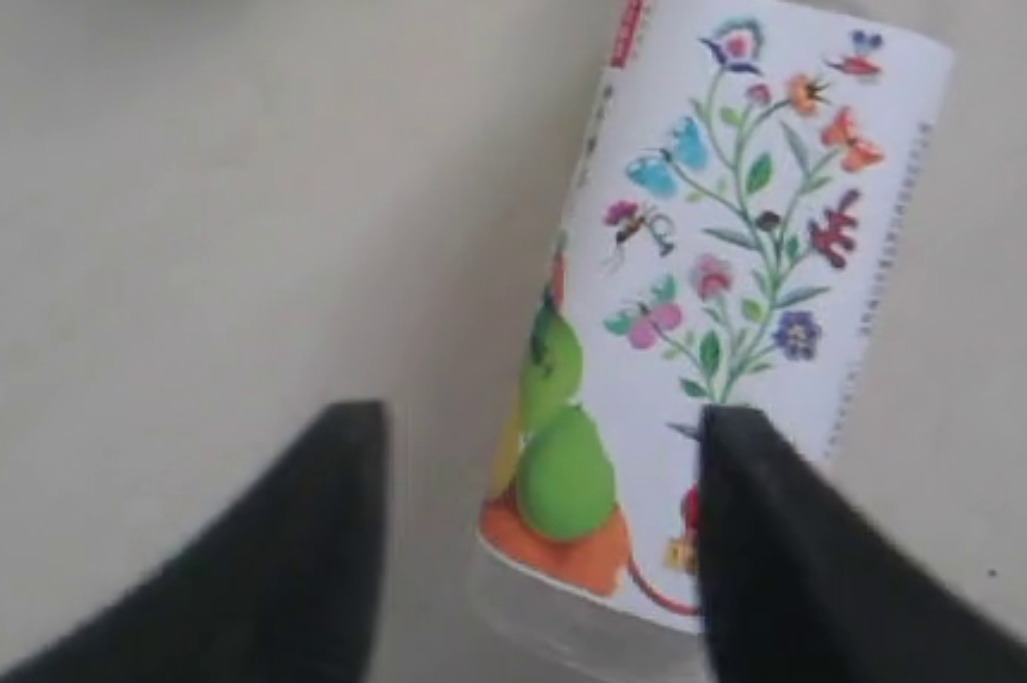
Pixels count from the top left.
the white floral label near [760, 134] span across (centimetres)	6
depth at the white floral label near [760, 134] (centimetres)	20
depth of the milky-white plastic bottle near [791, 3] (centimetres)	20
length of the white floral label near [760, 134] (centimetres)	11
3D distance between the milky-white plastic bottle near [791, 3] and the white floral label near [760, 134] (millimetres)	24
